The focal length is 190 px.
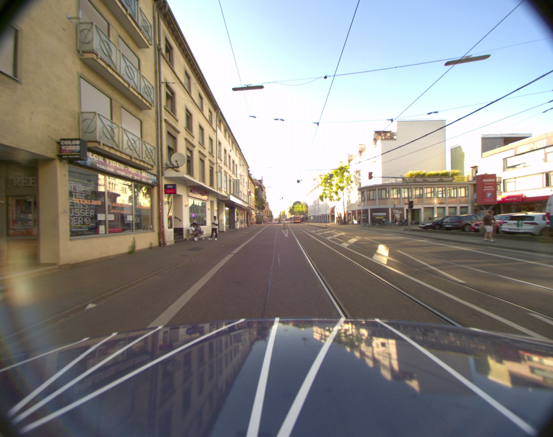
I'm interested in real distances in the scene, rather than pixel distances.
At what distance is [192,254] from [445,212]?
20.6 metres

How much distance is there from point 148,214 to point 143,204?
587 mm

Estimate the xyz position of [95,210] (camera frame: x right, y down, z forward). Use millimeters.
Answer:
(-6774, -364, 7235)

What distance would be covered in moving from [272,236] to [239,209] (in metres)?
15.5

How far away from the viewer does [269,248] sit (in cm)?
1127

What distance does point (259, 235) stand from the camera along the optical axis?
20.4m

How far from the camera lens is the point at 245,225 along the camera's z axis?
130 ft

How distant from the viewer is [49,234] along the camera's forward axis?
5.52m

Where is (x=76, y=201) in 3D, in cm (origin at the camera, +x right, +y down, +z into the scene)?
(-673, -62, 651)

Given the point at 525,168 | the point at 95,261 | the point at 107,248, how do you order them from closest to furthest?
the point at 95,261
the point at 107,248
the point at 525,168

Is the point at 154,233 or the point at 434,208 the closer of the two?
the point at 154,233

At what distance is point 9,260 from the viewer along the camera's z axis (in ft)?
18.5

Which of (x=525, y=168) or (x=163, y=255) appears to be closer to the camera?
(x=163, y=255)

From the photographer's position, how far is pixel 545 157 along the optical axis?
2317 cm

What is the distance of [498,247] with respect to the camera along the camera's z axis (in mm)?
7368

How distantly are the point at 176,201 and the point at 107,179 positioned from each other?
562cm

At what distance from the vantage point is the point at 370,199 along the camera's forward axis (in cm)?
3111

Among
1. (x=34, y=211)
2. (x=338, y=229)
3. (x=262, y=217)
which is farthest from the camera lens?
(x=262, y=217)

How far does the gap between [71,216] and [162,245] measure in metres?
4.30

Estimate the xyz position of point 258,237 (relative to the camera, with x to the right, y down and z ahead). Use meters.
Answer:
(-1.89, 1.62, 18.81)

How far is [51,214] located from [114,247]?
91.7 inches

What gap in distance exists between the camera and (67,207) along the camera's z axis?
240 inches

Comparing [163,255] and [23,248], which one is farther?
[163,255]
